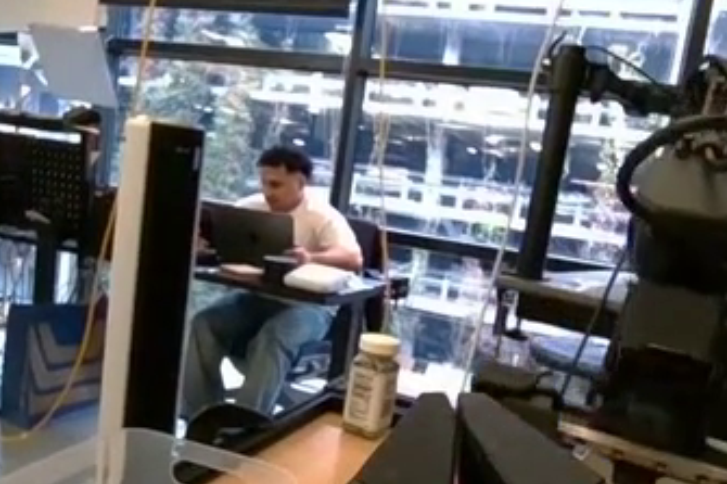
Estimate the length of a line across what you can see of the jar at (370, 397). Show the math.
Actual size: about 10.7 cm
Opposite edges: (364, 434), (381, 336)
Apparent size = sqrt((381 - 364)^2 + (434 - 336)^2) = 99 px
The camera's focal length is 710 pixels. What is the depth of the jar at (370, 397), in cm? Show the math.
Distance from the camera = focal length * actual size / apparent size = 710 * 10.7 / 99 = 76.7 cm
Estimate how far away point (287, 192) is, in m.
2.715
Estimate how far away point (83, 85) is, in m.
3.304
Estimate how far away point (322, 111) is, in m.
3.500
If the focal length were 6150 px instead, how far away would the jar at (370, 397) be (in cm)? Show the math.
Distance from the camera = focal length * actual size / apparent size = 6150 * 10.7 / 99 = 664.7 cm
